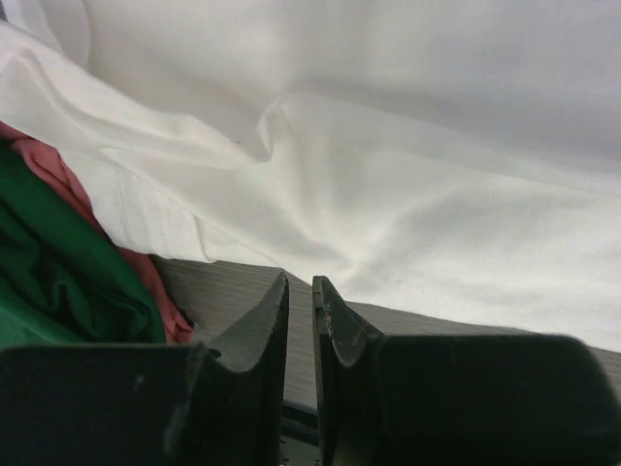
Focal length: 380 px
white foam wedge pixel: no white foam wedge in this image
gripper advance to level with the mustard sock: no mustard sock in this image
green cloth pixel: (x=58, y=282)
